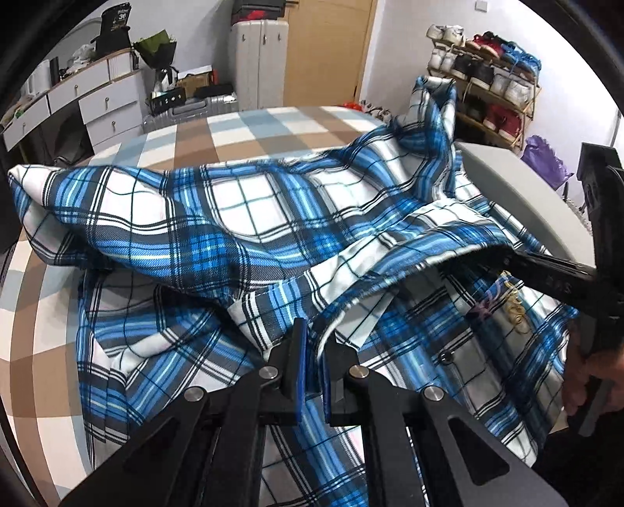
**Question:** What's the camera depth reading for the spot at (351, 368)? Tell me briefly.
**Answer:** The spot at (351, 368) sits about 7.9 centimetres away.

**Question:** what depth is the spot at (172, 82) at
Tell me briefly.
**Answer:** 72.8 centimetres.

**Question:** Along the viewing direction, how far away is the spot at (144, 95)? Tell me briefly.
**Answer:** That's 76.0 centimetres.

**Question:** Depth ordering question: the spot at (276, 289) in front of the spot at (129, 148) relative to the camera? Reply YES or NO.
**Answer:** YES

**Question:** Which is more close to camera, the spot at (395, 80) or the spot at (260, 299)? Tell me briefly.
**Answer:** It looks like the spot at (260, 299) is nearer.

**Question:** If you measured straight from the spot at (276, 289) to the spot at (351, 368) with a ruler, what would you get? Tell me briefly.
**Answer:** It comes to 6.5 centimetres.

